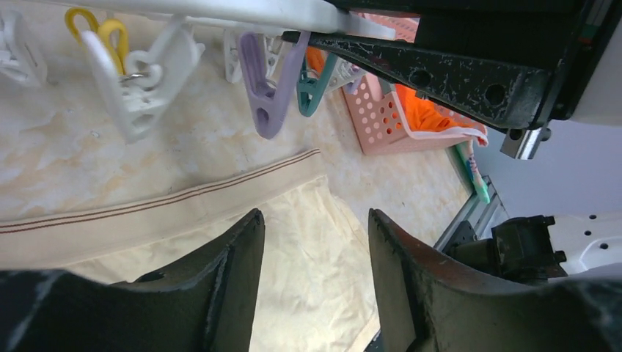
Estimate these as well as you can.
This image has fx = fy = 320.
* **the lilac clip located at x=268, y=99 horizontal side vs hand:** Left
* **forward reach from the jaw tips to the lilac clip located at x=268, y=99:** 6.2 cm
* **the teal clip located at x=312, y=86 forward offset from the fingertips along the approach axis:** 8.9 cm
